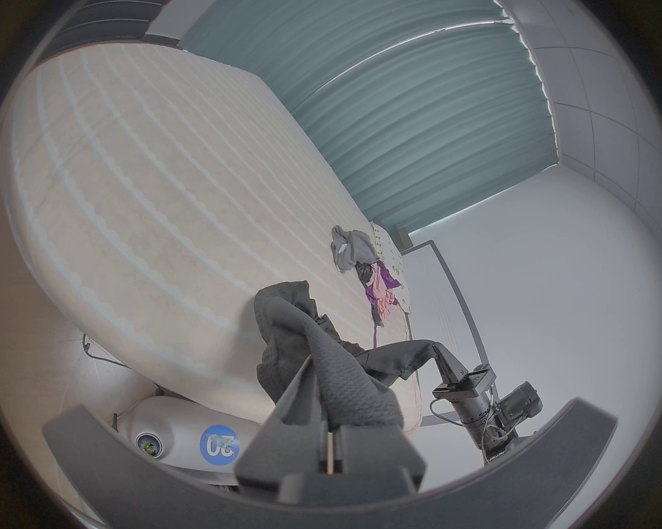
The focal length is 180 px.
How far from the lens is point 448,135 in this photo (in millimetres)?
1201

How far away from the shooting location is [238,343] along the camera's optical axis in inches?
9.77

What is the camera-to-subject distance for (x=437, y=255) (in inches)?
57.49

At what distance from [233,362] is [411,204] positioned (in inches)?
77.24

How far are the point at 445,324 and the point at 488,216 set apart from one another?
1.196 meters

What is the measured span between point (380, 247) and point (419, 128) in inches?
44.26

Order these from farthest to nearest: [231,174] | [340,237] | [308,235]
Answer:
[340,237]
[308,235]
[231,174]

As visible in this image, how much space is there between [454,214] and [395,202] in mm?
681

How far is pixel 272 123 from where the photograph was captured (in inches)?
26.90

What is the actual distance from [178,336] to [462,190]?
2242 millimetres

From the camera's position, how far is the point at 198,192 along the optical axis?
0.275 metres

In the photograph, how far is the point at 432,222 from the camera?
1.811m

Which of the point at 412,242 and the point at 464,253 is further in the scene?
the point at 412,242

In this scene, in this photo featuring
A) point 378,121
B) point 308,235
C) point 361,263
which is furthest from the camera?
point 378,121

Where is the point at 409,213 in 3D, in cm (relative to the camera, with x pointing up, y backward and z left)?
(55.3, -180.2, -84.9)

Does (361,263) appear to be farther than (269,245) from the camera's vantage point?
Yes

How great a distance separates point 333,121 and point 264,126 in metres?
1.001

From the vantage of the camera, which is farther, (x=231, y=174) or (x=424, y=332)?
(x=424, y=332)

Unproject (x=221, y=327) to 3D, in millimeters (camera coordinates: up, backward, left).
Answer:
(-94, -236, 165)

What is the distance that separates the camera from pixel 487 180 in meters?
1.381

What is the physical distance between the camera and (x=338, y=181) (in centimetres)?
124.8

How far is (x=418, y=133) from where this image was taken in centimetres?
124.8

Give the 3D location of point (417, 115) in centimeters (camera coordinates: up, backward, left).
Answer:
(126.7, -115.0, -73.5)
